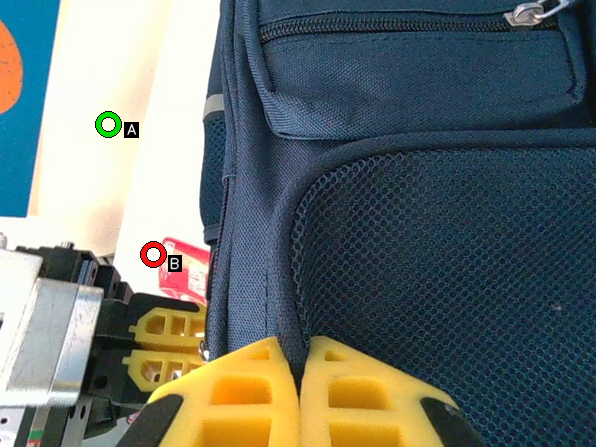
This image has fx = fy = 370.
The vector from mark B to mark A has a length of 25.6 cm.
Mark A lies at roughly 63.6 cm from the camera.
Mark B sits 56.7 cm from the camera.
